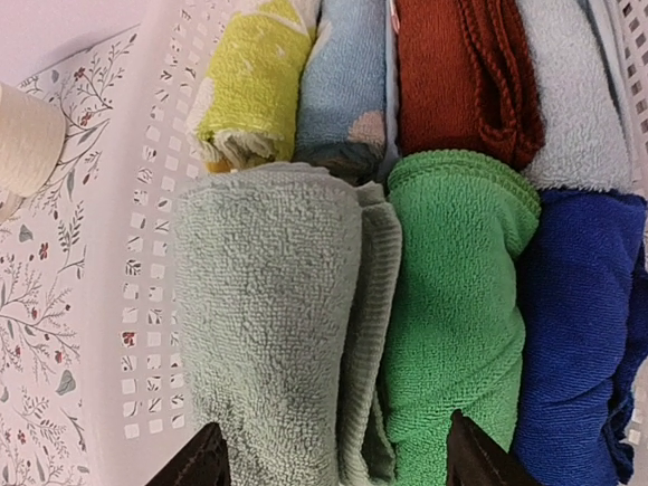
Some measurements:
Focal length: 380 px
> Pixel (220,301) is how far from the bright green roll at (454,304)? Roughly is fine. Answer in a sentence.
It comes to 78 mm.
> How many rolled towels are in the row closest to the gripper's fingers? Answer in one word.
Three
> Of the white basket at (140,259) and pixel (488,336), which has the smaller depth? Answer in a sentence.
Pixel (488,336) is nearer.
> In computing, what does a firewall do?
Filters network traffic to block unwanted connections
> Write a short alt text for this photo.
Rolled towels in various colours packed into a white plastic basket.
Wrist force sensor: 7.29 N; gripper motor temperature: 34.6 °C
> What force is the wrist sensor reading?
7.29 N
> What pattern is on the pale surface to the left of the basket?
Small flowers, leaves and sprigs
